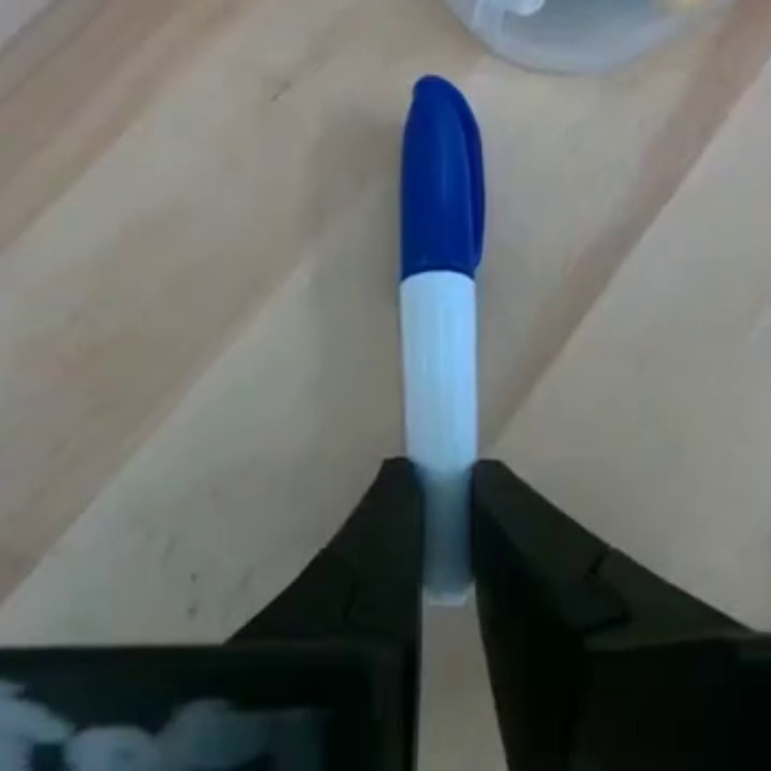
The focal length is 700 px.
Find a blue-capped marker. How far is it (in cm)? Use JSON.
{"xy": [444, 163], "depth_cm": 11.0}
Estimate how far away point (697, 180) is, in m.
0.123
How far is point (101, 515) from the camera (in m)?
0.104
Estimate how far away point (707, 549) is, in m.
0.105
